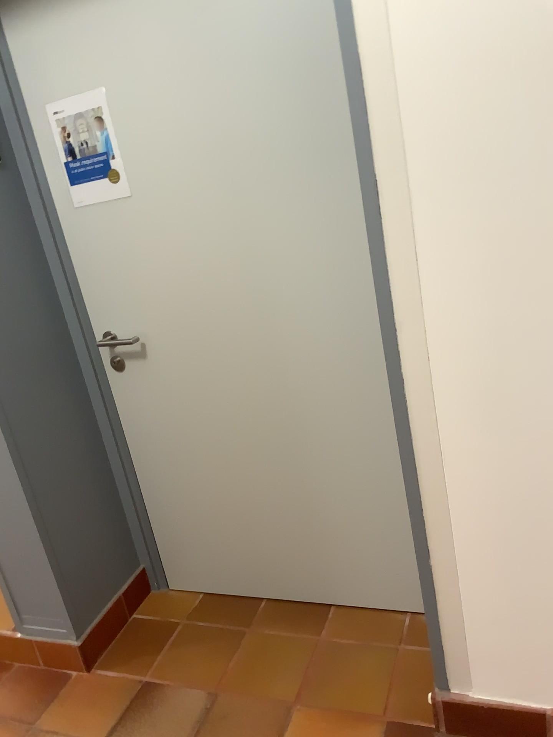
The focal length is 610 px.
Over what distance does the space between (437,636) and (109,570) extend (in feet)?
3.87

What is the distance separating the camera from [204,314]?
185 cm

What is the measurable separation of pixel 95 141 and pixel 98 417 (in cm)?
91

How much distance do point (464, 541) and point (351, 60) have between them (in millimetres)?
1014

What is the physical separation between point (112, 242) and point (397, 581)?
1.39 meters

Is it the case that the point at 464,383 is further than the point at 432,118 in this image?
Yes

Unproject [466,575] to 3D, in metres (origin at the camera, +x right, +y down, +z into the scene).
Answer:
(0.43, 0.49, 1.39)

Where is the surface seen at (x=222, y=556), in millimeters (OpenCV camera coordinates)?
(-189, 692, 2174)

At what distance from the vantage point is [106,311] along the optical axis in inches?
77.8

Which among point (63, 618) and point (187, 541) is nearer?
point (63, 618)

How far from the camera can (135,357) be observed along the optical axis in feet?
6.56

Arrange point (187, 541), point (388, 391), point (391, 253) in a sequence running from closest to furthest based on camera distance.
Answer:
point (391, 253), point (388, 391), point (187, 541)

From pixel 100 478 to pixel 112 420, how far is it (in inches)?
8.3

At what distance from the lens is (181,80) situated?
1620 millimetres

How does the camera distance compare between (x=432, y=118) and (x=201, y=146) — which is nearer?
(x=432, y=118)

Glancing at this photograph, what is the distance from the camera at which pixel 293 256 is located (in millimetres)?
1686

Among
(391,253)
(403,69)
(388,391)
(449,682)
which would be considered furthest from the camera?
(449,682)

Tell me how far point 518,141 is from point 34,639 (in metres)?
2.05

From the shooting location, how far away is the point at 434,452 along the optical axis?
1.32 meters

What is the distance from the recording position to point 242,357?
1858 millimetres

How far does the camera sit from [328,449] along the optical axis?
186 centimetres

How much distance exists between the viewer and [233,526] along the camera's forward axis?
82.9 inches

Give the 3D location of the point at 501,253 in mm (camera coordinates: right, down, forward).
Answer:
(416, -197, 1129)
